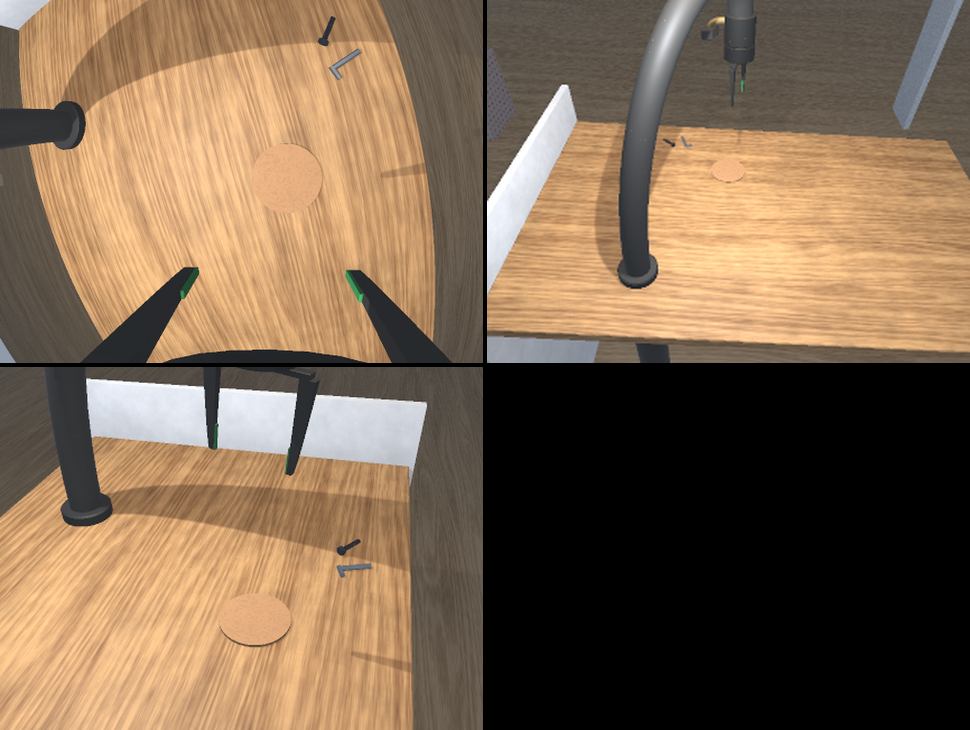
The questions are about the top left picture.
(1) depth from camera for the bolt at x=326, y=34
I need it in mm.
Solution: It's roughly 331 millimetres from the lens.
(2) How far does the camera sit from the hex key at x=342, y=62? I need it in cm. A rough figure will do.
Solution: 34 centimetres from the camera.
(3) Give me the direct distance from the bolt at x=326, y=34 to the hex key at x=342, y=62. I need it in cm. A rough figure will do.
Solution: Around 5 centimetres.
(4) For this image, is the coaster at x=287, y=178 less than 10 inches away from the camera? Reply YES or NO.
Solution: NO
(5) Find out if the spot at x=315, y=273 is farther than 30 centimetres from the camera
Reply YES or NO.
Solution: YES
